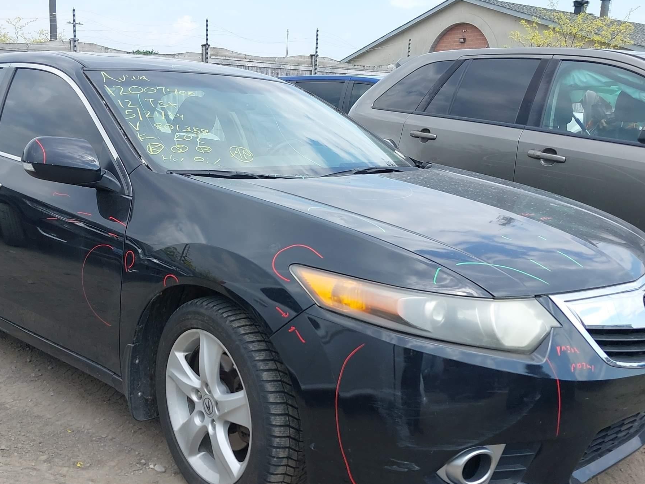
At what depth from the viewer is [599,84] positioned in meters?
4.78

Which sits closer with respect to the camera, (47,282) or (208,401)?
(208,401)

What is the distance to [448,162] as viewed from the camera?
5.29 m

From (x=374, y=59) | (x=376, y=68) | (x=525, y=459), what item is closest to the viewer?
(x=525, y=459)

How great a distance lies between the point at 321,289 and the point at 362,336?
21cm

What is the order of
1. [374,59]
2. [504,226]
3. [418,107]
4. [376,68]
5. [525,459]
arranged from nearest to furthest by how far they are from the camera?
[525,459]
[504,226]
[418,107]
[376,68]
[374,59]

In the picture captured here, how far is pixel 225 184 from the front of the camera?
278 centimetres

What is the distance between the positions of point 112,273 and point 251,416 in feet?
2.89

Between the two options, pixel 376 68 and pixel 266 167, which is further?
pixel 376 68

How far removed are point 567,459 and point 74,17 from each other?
578 inches

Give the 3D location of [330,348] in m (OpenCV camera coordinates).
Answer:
(0.02, 0.32, 2.19)

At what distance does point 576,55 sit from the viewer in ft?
16.2

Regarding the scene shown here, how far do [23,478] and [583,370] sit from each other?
206 centimetres

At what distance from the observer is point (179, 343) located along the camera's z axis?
104 inches

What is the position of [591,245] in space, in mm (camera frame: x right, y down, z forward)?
(955, 14, 2702)

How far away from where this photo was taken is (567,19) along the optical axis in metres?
22.6

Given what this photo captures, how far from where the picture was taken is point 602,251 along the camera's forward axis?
2.68m

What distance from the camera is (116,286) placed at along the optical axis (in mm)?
2833

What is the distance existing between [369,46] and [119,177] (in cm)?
3107

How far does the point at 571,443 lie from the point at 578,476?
0.18 meters

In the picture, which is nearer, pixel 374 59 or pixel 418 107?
pixel 418 107

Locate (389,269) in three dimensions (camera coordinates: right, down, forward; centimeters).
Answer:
(20, 8, 223)

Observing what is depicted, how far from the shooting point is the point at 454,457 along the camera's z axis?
216cm
